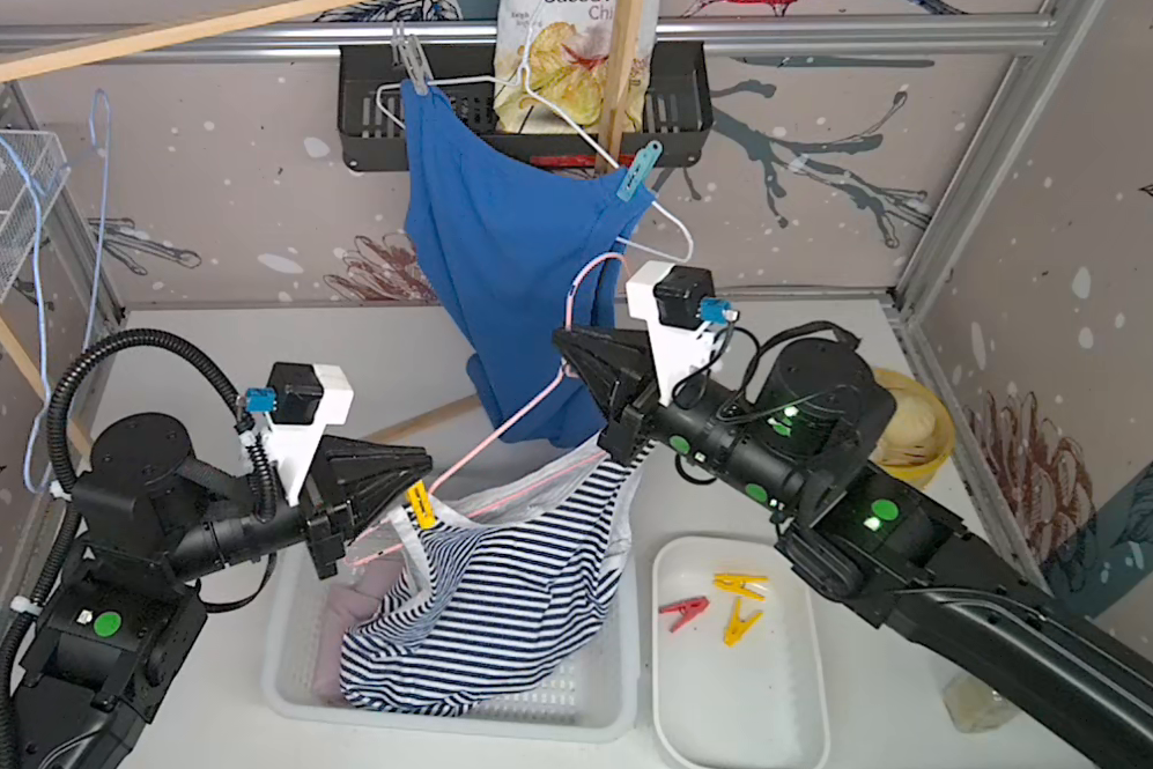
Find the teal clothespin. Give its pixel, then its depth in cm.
(637, 177), 71.7 cm
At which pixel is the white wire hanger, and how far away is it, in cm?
(523, 78), 91.4 cm
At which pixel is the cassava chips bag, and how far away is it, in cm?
(559, 21), 87.0 cm
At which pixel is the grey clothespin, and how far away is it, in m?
(409, 49), 0.796 m
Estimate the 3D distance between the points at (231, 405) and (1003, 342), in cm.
101.9
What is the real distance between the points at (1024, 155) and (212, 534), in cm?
104.7
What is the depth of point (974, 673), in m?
0.488
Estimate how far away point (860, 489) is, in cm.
54.6
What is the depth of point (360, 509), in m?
0.605
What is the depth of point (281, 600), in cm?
83.6
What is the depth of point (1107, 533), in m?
0.914
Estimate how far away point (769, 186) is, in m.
1.178
